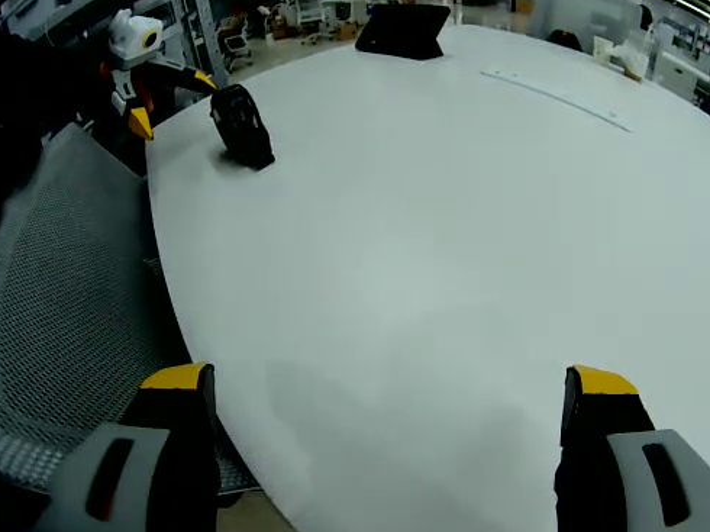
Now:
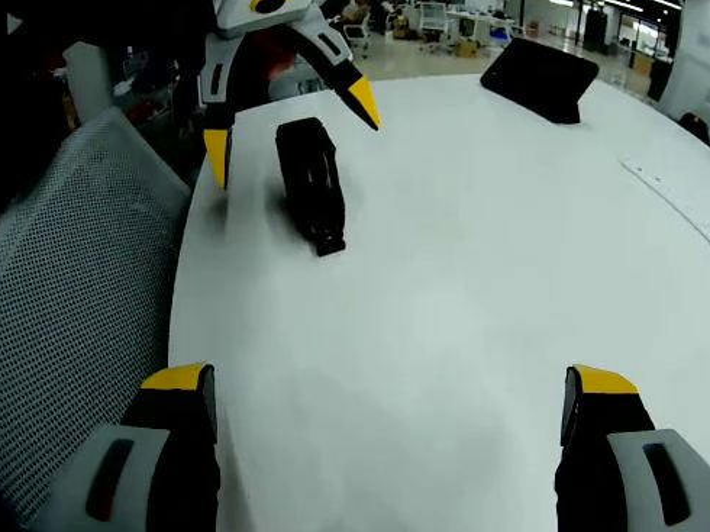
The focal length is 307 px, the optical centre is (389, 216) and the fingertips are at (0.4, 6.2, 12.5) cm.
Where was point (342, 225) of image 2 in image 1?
[270, 146]
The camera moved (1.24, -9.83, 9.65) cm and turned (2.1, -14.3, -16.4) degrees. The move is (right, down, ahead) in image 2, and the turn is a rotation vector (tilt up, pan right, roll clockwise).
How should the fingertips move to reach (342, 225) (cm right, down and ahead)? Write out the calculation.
Same point in image 1: (270, 146)
Lens distortion: too large to triangulate
Estimated depth ≈ 25.2 cm
Right of the camera = (x - centre x) · depth / focal length = (342 - 389) · 25.2 / 307 = -3.9 cm
Down from the camera = (y - centre y) · depth / focal length = (225 - 216) · 25.2 / 307 = 0.7 cm
From the fingertips = (right, down, depth) - fingertips = (-3.9, 0.7, 25.2) - (0.4, 6.2, 12.5) = (-4.3, -5.5, 12.7) cm
Between the fingers? no
